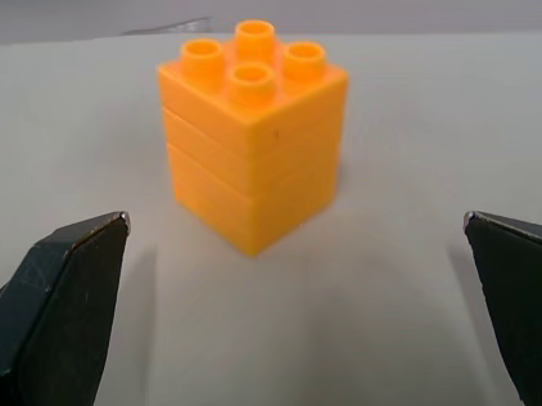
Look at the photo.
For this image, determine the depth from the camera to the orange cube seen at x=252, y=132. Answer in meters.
The camera is 0.102 meters from the orange cube seen at x=252, y=132.
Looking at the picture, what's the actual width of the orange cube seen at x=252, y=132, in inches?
About 1.7 inches.
